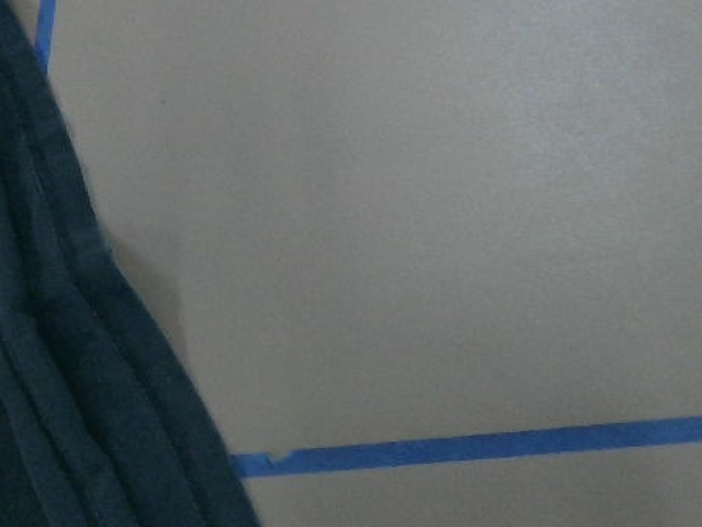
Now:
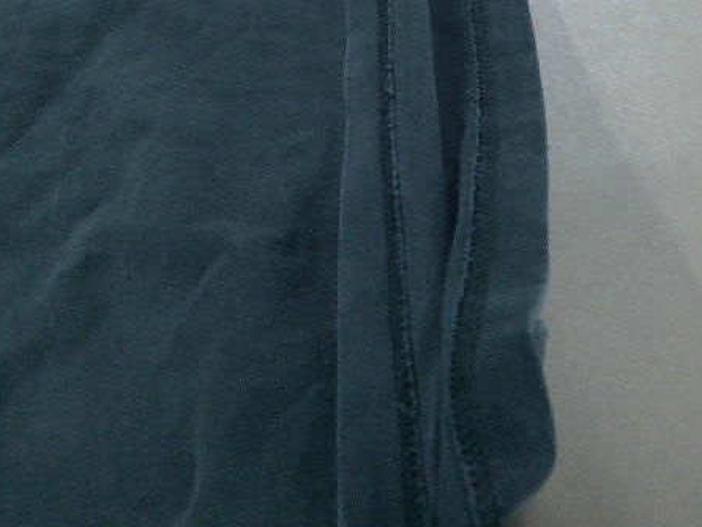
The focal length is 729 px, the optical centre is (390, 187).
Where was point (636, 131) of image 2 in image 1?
out of view
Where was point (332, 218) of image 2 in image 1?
out of view
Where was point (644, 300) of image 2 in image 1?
out of view
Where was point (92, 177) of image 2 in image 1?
out of view
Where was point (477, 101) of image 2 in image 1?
out of view
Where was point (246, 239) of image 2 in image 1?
out of view
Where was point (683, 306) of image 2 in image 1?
out of view
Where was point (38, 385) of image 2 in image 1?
out of view
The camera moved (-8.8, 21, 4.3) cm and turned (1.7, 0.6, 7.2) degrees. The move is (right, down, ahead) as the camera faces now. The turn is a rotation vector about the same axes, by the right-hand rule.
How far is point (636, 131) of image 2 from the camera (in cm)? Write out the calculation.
Same point in image 1: out of view, so can't triangulate
Estimated depth ≈ 23.7 cm
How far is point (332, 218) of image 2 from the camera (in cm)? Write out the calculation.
Same point in image 1: out of view, so can't triangulate
Estimated depth ≈ 23.8 cm
